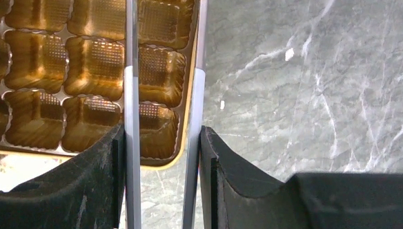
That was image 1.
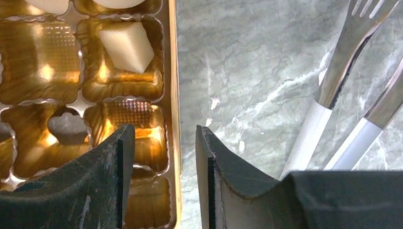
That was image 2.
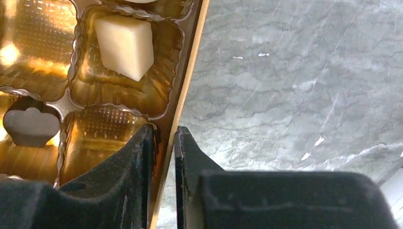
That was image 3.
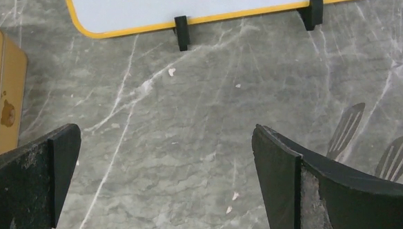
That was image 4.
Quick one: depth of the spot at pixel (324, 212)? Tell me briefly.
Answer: Estimated at 82 mm.
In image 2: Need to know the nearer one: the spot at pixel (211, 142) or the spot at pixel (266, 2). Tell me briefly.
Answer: The nearer one is the spot at pixel (211, 142).
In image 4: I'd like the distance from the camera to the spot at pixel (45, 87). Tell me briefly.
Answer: Depth: 327 mm.
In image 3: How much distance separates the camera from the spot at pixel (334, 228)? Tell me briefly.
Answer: Somewhere near 32 mm.
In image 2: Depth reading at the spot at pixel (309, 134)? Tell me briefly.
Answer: Roughly 206 mm from the viewpoint.
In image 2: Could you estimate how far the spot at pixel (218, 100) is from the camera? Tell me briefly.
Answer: Its depth is about 213 mm.
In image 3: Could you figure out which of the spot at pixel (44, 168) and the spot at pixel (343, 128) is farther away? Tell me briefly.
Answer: The spot at pixel (343, 128) is further away.
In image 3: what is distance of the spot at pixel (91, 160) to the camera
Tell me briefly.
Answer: Looks like 149 mm.
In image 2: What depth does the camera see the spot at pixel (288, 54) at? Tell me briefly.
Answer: About 207 mm.
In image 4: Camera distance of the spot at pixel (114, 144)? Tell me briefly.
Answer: The depth is 314 mm.
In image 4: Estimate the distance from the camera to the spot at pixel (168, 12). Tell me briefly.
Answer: About 311 mm from the camera.
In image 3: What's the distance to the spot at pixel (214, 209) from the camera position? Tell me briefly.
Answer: It's about 33 mm away.
